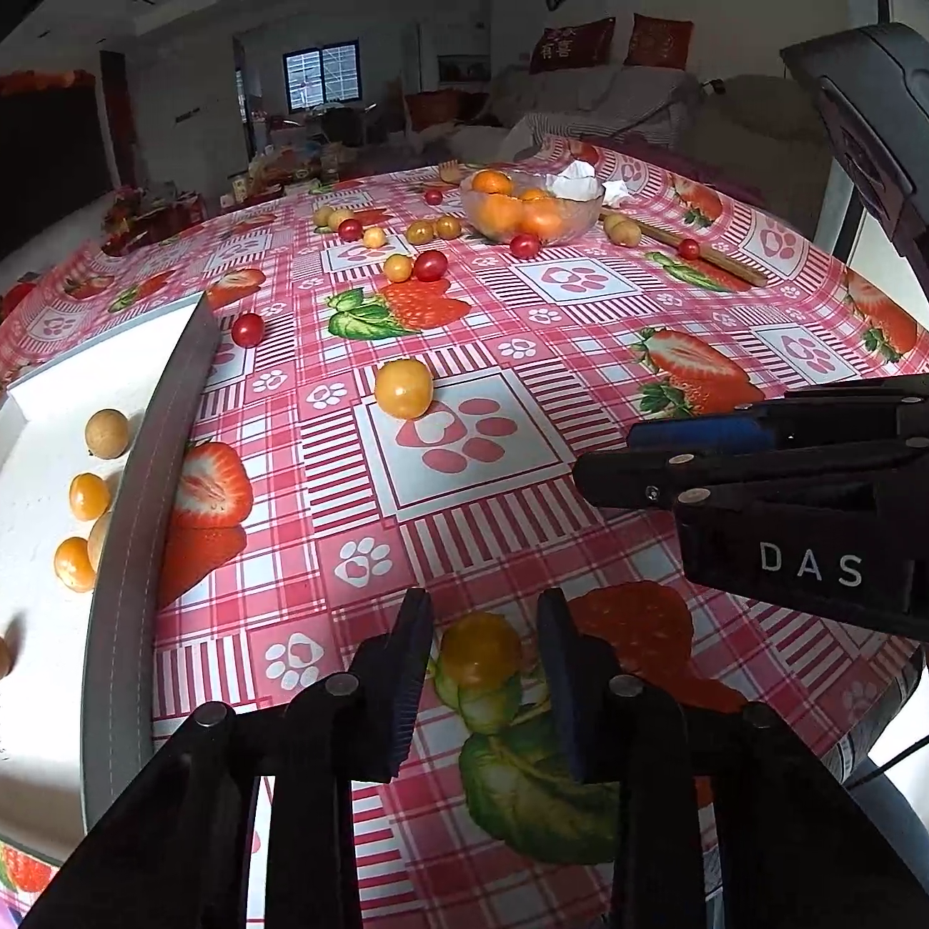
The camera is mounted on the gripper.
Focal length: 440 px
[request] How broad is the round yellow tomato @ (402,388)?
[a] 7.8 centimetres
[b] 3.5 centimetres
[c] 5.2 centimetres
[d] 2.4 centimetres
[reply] d
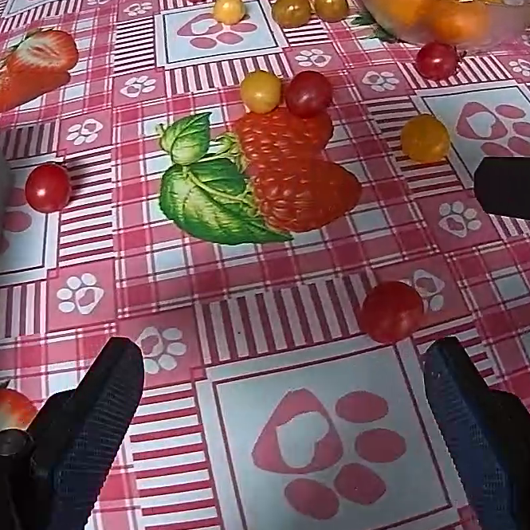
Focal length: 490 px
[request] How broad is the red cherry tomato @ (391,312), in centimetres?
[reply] 2.0 centimetres
